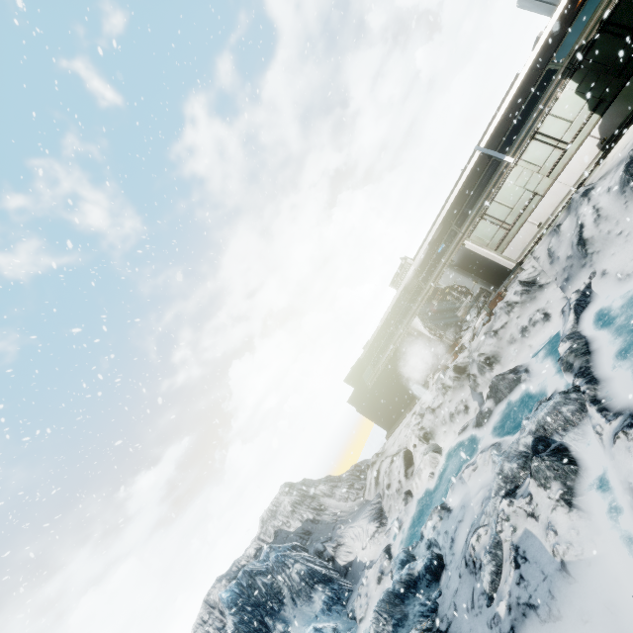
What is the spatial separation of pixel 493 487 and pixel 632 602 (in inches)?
144

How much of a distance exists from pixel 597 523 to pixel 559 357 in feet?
18.7

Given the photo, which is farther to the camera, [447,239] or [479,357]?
[447,239]

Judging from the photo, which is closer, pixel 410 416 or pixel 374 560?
pixel 374 560

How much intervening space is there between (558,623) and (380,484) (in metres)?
14.2

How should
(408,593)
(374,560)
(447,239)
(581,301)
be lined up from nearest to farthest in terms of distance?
1. (408,593)
2. (581,301)
3. (374,560)
4. (447,239)

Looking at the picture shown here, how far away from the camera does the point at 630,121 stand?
11992 millimetres

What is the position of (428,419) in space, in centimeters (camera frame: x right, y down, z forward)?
(563, 519, 1588)

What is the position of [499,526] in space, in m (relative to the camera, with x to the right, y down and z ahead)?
(4.22, 4.83, 7.28)

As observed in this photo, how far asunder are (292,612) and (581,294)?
60.8 feet

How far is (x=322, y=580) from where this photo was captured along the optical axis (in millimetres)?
15641

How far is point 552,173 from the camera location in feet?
44.6

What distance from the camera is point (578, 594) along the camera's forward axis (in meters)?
5.19

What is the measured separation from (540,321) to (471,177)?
9499 millimetres

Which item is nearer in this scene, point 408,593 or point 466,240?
point 408,593

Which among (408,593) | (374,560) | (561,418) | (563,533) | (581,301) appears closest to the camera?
(563,533)

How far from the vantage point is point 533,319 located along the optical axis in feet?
38.7

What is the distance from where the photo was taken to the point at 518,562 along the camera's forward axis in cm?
636

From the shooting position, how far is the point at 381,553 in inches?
534

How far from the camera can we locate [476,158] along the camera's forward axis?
17.1 m

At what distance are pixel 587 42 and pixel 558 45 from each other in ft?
6.17

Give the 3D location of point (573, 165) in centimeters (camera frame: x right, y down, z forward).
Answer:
(1070, -629, 1320)

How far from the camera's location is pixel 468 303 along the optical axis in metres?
25.3
